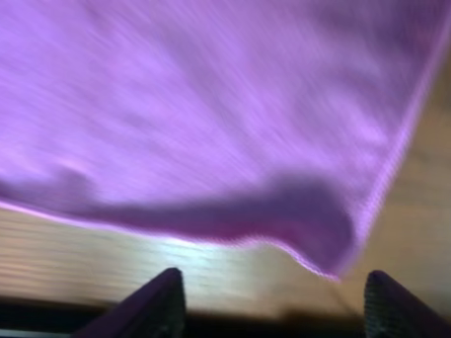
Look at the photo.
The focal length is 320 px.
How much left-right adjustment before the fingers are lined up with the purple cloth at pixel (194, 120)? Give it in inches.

1.6 in left

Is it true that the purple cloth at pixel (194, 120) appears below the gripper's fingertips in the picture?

no

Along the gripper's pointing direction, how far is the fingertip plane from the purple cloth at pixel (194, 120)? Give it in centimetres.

8.9 cm

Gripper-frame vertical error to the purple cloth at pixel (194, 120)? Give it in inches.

1.1 in up

